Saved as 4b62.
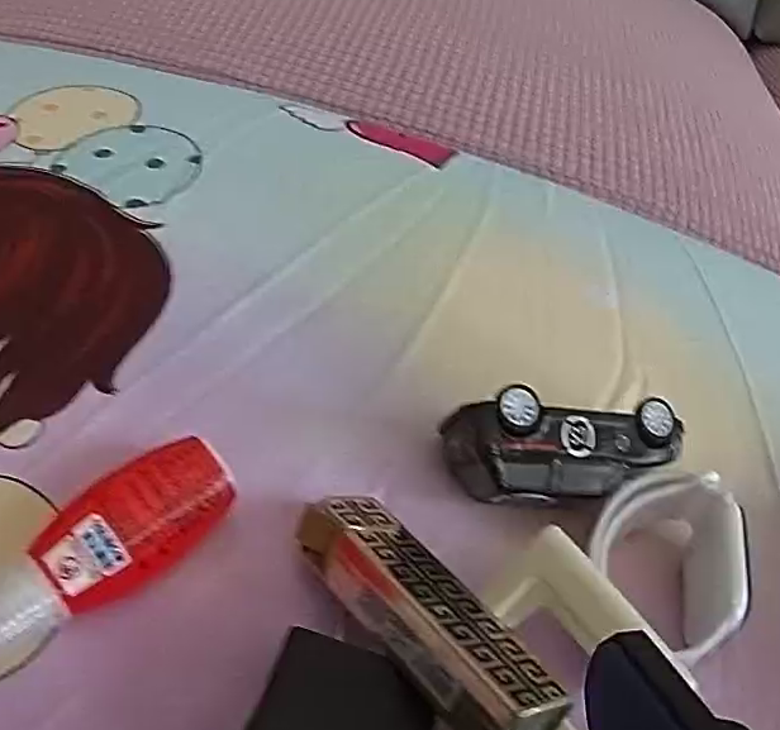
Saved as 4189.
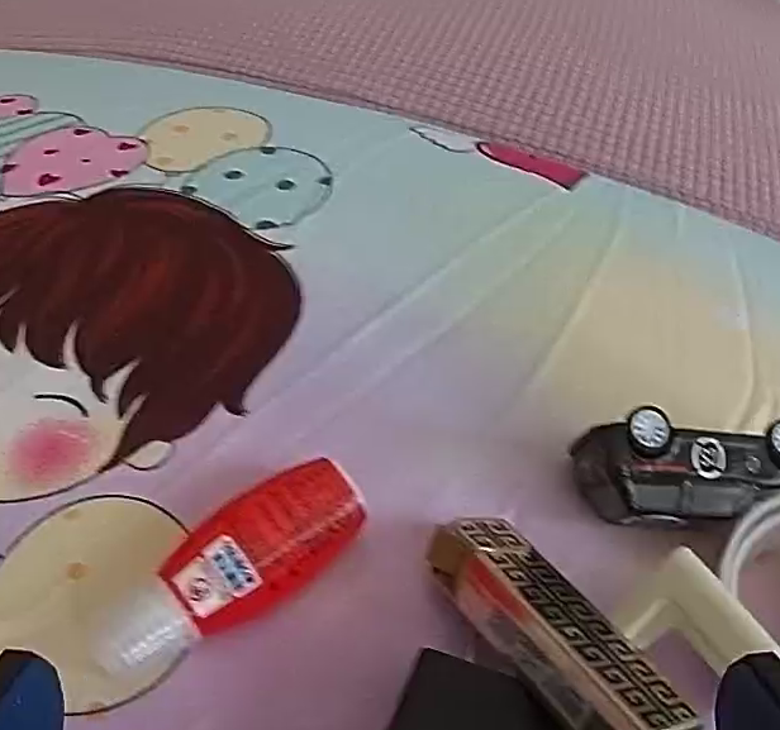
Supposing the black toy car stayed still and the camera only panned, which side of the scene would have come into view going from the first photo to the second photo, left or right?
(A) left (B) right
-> A
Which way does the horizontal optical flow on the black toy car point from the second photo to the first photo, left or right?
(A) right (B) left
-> B
